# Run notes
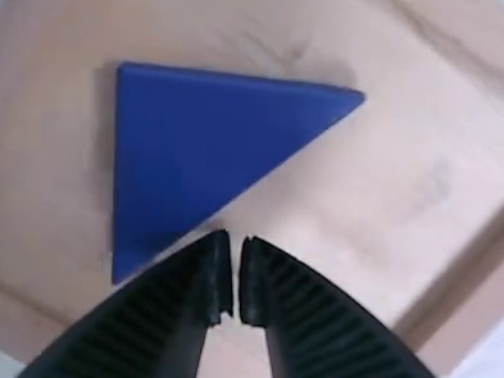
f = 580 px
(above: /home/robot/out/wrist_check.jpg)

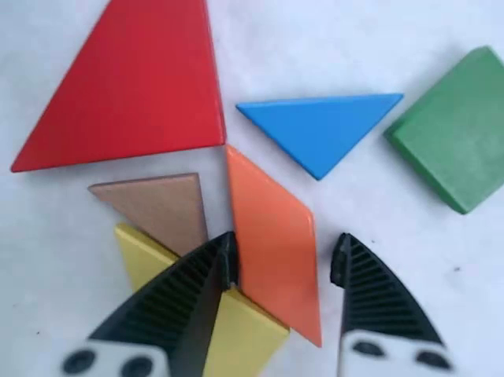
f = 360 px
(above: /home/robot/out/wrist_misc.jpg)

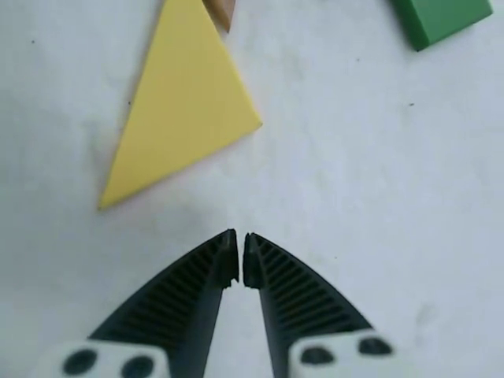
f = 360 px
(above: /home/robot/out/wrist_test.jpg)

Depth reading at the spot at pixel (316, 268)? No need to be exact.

Looks like 0.17 meters.

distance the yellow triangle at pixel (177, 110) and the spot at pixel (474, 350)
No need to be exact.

About 0.19 meters.

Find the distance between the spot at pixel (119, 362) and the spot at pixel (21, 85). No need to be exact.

The distance is about 0.12 meters.

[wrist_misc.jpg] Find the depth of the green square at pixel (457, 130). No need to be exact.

I'd estimate 0.10 meters.

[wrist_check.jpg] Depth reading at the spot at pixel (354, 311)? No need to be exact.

Somewhere near 0.10 meters.

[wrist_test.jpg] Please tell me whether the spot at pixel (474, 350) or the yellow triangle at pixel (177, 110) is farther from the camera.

I'd go with the spot at pixel (474, 350).

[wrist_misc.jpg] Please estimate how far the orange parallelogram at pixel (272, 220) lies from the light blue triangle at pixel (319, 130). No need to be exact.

approx 0.03 meters

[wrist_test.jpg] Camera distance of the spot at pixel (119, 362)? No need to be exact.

Looks like 0.07 meters.

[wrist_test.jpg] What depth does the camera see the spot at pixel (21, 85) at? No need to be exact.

I'd estimate 0.14 meters.

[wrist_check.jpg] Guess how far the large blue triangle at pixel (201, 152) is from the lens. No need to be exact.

About 0.13 meters.

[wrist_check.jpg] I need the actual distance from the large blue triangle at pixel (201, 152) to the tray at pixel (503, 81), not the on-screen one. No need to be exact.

Around 0.07 meters.

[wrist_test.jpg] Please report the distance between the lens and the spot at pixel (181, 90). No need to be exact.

Close to 0.15 meters.

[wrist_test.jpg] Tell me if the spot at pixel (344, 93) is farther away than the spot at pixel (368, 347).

Yes

